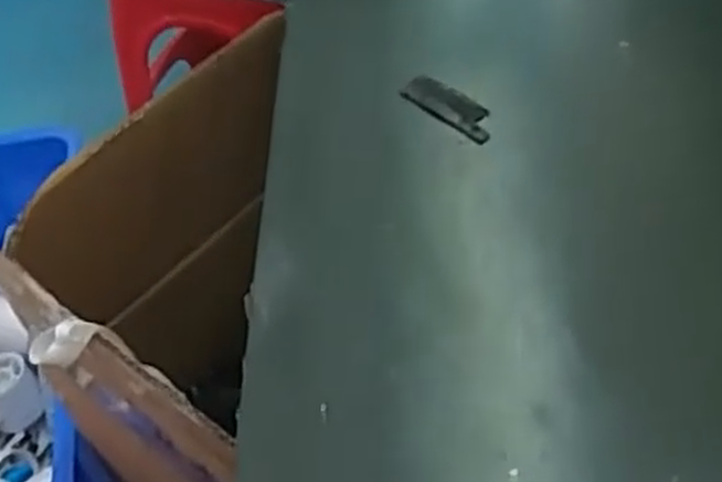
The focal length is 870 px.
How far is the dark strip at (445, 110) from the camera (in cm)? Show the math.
Edges: (407, 84), (490, 135)
Physical size ≈ 4.1 cm
Size in pixels = √((490 - 407)² + (135 - 84)²) = 97 px
Distance = focal length × physical size / size in pixels = 870 × 4.1 / 97 = 36.8 cm
